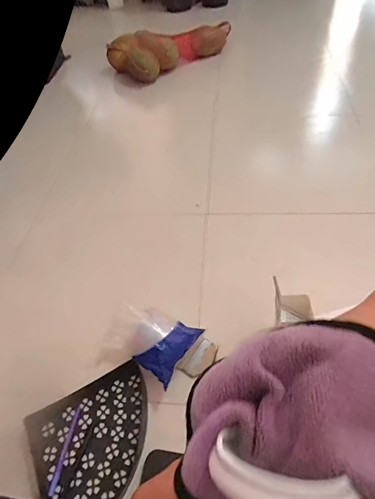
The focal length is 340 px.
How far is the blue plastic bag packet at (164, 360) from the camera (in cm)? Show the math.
Endpoints: (155, 376), (203, 329)
Real size ≈ 14.8 cm
Size in pixels = √((203 − 155)² + (376 − 329)²) = 67 px
Depth = focal length × real size / size in pixels = 340 × 14.8 / 67 = 75.1 cm
